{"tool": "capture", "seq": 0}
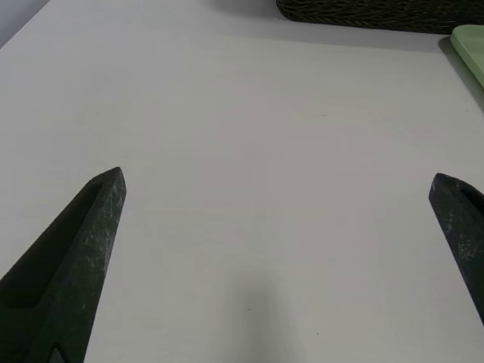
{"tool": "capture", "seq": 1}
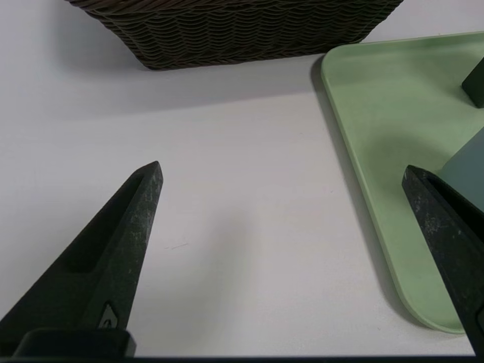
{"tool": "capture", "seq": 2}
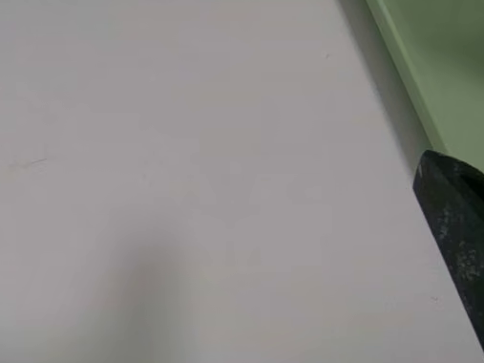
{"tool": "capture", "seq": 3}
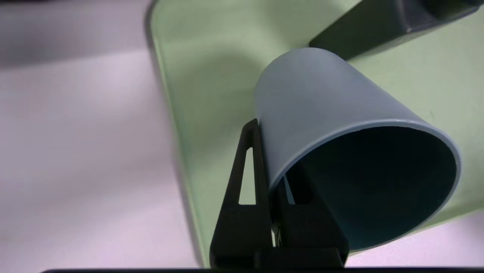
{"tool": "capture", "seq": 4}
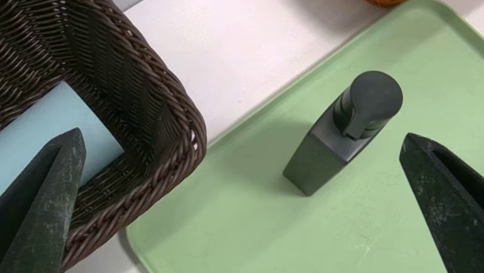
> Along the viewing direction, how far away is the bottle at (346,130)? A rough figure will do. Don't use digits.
Twenty-six centimetres
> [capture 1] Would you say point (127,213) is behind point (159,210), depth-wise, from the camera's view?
No
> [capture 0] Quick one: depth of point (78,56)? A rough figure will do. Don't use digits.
Thirty-seven centimetres
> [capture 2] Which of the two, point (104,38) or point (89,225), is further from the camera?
Point (104,38)
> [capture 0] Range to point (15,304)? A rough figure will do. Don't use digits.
Seven centimetres
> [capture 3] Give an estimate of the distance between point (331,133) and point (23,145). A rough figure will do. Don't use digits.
Twenty-three centimetres
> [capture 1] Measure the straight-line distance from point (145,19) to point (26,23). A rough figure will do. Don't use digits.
Twenty centimetres
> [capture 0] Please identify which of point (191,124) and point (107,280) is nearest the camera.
Point (107,280)
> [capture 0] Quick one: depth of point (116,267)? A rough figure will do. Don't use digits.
Twenty-one centimetres
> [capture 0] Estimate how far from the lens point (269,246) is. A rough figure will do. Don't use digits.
Twenty-two centimetres
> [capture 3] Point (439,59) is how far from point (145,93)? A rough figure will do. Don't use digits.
Thirty-one centimetres
